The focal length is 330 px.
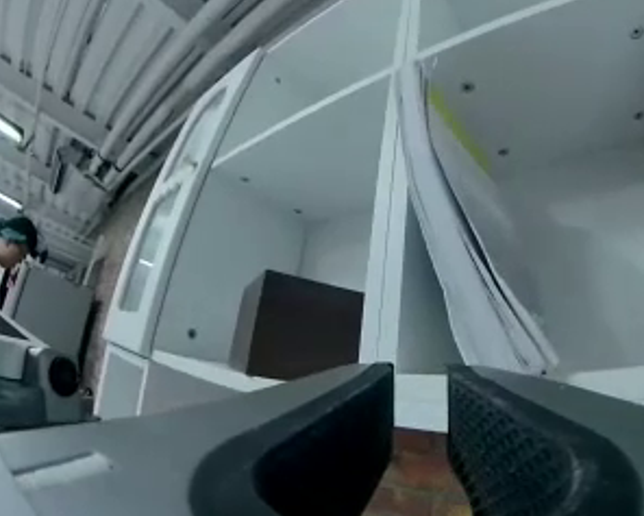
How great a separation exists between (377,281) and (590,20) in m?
0.303

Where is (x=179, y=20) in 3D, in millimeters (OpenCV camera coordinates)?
(-818, -1172, 1468)

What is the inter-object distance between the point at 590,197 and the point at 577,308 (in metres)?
0.148

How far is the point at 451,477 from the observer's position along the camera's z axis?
41.3 centimetres

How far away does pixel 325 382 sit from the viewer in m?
0.105

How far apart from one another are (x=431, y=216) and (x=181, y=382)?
479 millimetres

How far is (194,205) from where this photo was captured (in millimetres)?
560

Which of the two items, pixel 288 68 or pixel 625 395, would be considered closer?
pixel 625 395

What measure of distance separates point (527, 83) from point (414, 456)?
532mm

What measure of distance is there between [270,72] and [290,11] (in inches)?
30.23

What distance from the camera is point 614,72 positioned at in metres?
0.215

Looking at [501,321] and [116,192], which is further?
[116,192]

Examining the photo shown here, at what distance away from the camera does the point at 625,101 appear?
23.9cm

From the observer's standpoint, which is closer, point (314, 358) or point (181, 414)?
point (181, 414)

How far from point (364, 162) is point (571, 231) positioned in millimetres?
309

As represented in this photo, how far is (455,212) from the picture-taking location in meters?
0.179

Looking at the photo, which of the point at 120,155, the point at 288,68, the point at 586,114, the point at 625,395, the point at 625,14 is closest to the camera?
the point at 625,395

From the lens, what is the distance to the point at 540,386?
0.085 metres

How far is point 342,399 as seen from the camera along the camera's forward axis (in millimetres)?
90

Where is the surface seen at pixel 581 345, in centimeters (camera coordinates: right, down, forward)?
(28.5, 11.3, 30.1)

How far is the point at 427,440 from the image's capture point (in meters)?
0.456

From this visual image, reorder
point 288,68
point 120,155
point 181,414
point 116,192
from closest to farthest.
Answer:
point 181,414 < point 288,68 < point 120,155 < point 116,192

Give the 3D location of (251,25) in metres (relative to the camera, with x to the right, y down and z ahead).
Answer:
(-0.359, -0.973, 1.240)
